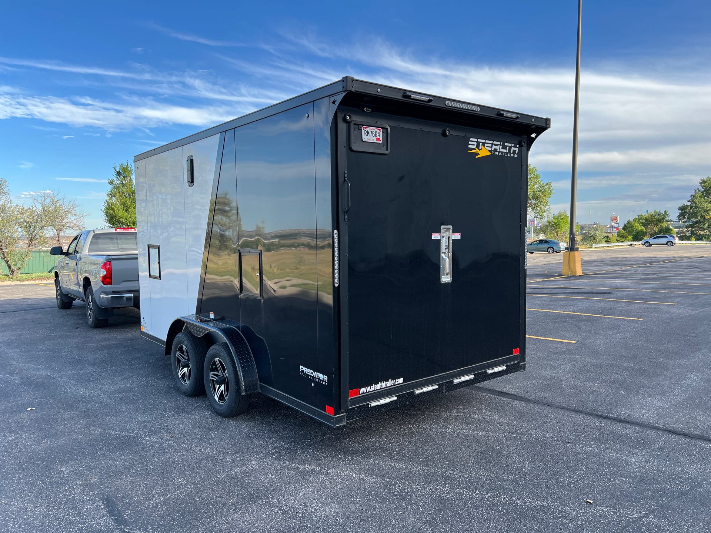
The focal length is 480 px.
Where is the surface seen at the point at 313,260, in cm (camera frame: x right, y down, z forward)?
(-33, -5, 382)

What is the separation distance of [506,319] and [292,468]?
2.60 meters

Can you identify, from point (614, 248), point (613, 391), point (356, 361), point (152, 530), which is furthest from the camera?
point (614, 248)

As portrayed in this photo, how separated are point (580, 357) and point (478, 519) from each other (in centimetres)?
487

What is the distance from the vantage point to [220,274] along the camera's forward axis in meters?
5.08

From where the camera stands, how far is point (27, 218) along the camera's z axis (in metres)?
24.7

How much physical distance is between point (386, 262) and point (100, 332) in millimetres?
7741

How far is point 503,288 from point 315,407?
2340 mm

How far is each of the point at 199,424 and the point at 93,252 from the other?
7.29 meters

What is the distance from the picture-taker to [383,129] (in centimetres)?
389

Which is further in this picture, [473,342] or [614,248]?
[614,248]

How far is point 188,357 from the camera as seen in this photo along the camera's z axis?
18.5 feet

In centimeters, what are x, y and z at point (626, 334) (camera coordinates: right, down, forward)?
(488, 122, 873)

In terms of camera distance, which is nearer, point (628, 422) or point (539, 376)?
point (628, 422)

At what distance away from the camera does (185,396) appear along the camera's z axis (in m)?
5.70

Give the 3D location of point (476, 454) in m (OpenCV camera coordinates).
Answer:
(1.01, 1.58, 4.06)

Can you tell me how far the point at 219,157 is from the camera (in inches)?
197

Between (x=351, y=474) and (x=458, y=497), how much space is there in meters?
0.84

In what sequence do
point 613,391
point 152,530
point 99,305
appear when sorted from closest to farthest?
point 152,530 < point 613,391 < point 99,305

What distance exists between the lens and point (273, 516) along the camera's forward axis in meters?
3.20

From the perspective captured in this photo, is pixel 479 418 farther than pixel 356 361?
Yes

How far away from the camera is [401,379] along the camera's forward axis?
4160 mm

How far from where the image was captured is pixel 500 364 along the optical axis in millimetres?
5008
